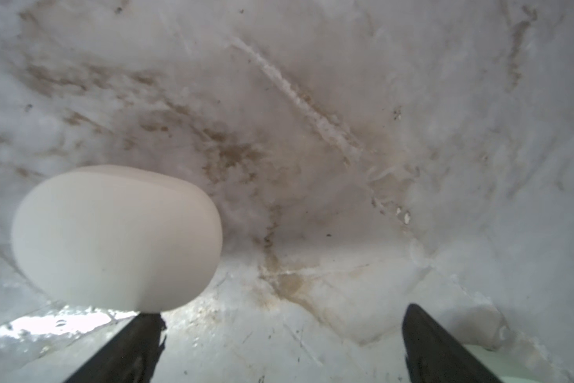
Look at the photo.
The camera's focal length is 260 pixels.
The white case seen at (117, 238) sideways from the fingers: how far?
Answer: It comes to 50 mm to the left.
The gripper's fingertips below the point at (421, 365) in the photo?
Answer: No.
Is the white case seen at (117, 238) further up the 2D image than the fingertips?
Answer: Yes.
